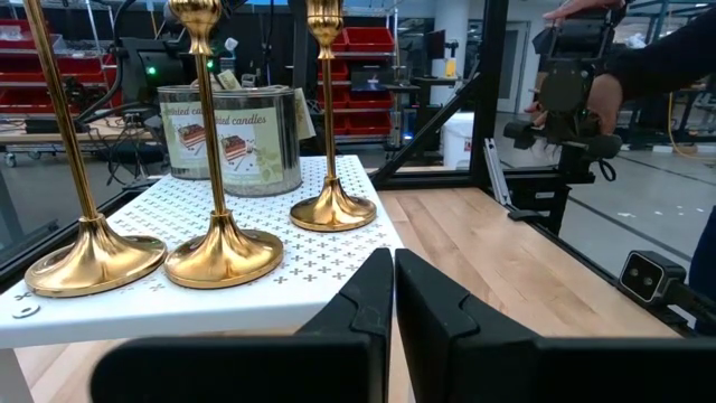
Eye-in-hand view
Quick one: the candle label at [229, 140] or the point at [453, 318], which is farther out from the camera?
I'd go with the candle label at [229, 140].
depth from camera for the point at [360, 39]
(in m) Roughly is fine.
The depth is 3.58 metres.
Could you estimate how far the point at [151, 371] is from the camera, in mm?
About 35 millimetres from the camera.
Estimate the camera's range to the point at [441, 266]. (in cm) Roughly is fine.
Somewhere near 48 centimetres.
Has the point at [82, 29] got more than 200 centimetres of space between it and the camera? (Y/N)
Y
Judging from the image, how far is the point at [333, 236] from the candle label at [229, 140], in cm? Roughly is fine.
It's about 13 centimetres.
